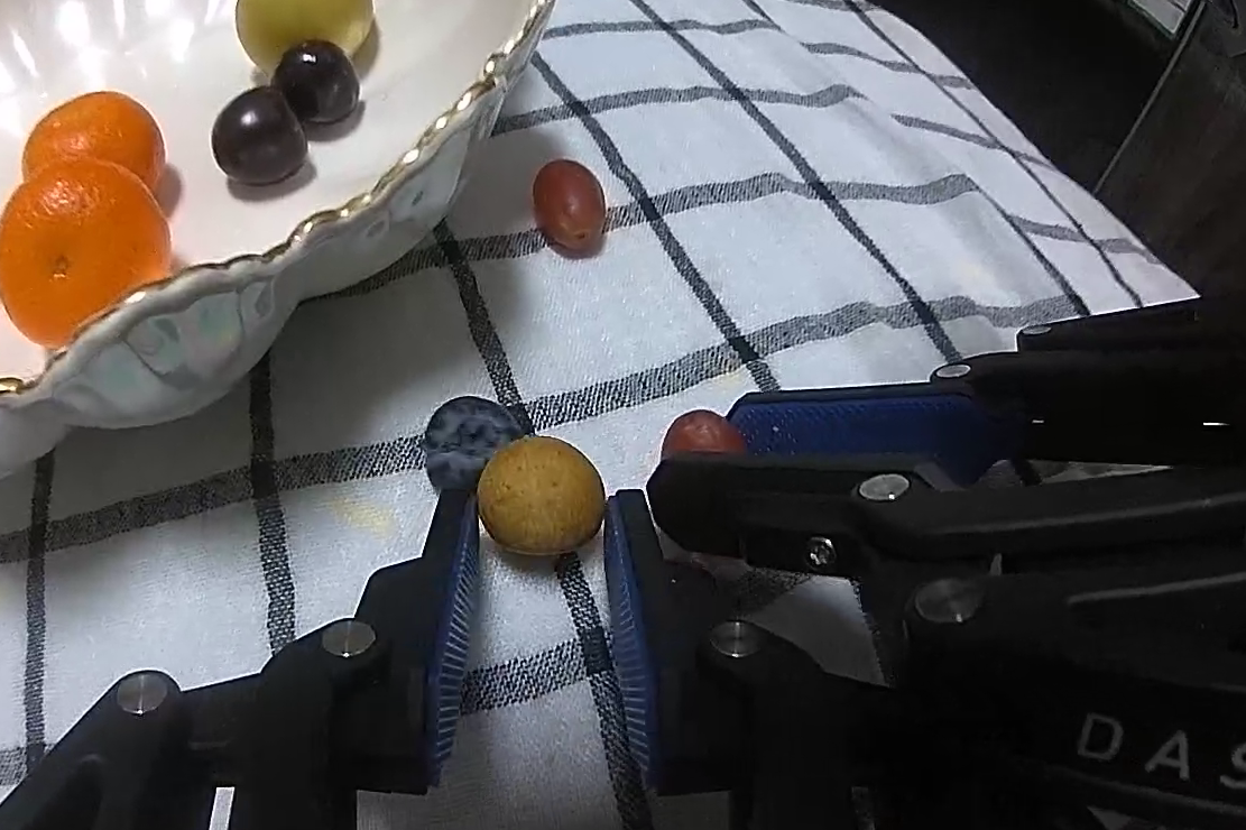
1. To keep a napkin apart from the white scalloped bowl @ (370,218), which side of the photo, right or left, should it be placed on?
Right
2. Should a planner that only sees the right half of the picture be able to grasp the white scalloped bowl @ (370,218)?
No
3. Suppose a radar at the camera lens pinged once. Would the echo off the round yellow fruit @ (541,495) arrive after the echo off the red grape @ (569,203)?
No
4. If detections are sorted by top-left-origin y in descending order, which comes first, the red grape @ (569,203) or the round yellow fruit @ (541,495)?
The round yellow fruit
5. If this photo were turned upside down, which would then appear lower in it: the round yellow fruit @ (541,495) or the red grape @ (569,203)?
The red grape
